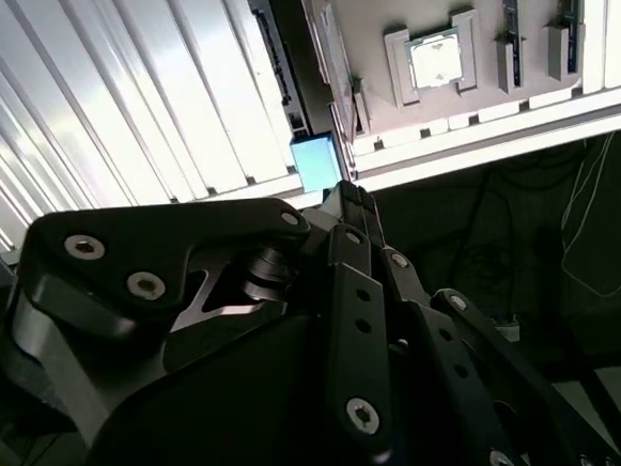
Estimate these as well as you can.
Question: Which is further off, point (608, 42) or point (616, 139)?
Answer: point (616, 139)

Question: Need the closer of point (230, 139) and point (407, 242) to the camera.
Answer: point (230, 139)

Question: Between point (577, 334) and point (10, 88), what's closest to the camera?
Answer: point (10, 88)

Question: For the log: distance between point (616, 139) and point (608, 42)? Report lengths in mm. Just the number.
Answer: 1083

